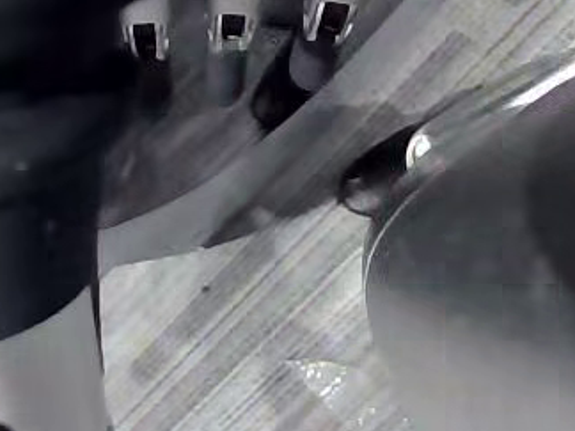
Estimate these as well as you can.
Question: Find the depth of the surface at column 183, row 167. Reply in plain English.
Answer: The surface at column 183, row 167 lies at roughly 24.6 centimetres from the camera.

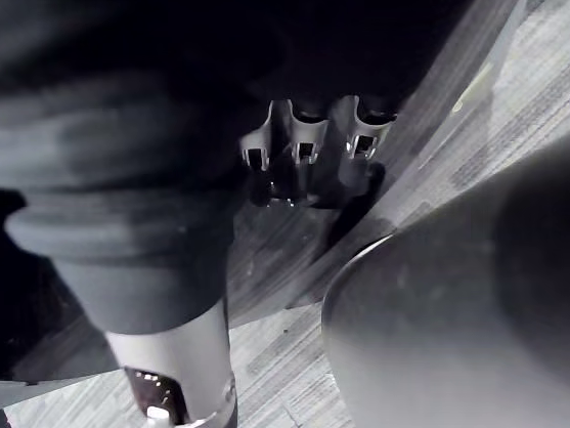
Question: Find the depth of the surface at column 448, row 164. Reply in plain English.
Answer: The surface at column 448, row 164 lies at roughly 55.4 centimetres from the camera.

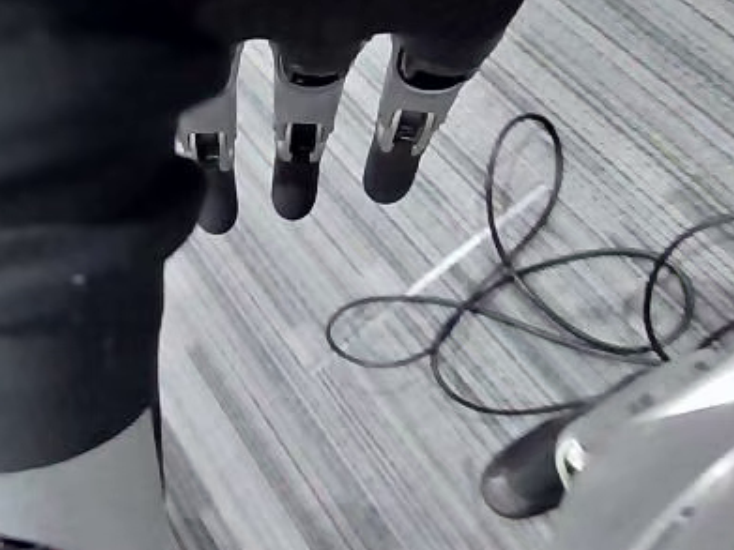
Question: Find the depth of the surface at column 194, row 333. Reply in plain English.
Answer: The surface at column 194, row 333 lies at roughly 70.2 centimetres from the camera.

